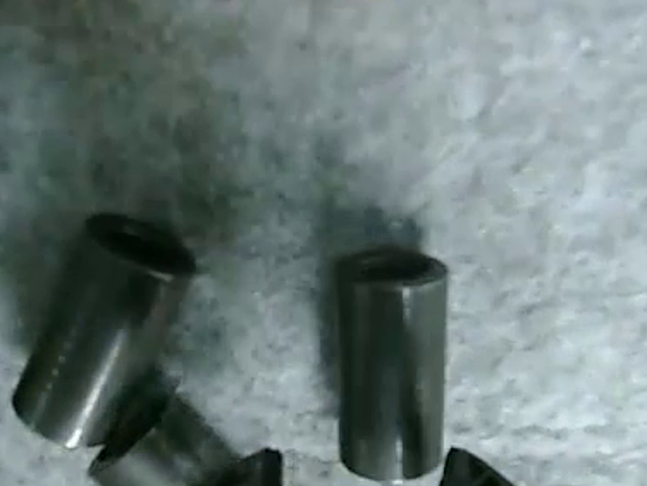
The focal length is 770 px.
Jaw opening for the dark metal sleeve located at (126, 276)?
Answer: roughly 0.017 m
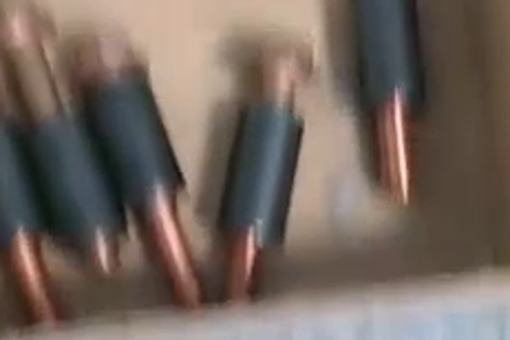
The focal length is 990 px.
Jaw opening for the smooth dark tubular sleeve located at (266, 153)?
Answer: roughly 0.017 m
